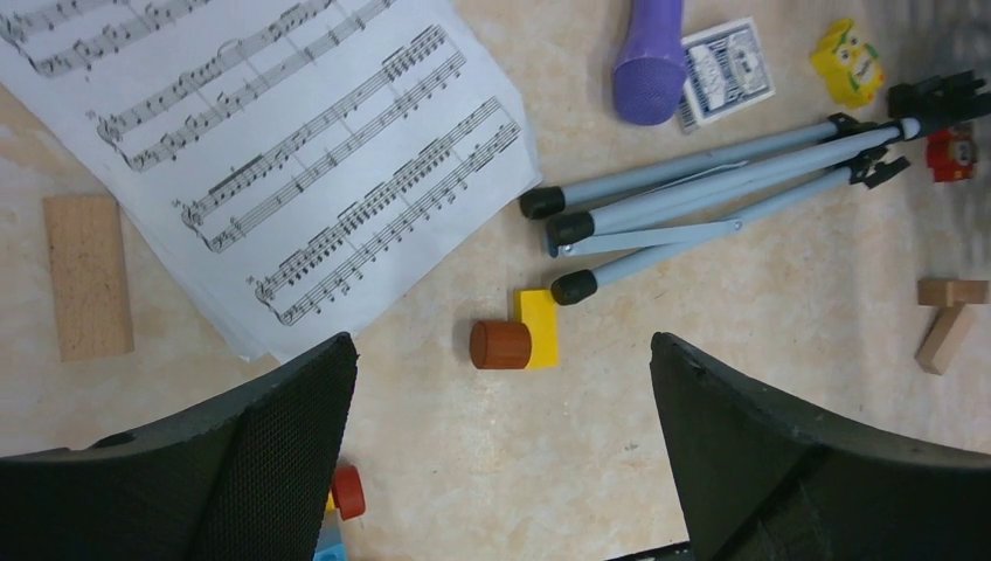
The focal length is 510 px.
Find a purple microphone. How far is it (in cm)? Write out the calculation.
Location: (651, 59)
Opposite edges: (615, 63), (685, 63)
Size in the image = 685 - 615 = 70 px
Physical size ≈ 4.5 cm
Depth = focal length * physical size / size in the image = 510 * 4.5 / 70 = 32.8 cm
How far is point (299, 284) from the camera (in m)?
0.276
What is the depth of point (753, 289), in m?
0.414
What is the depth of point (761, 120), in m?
0.422
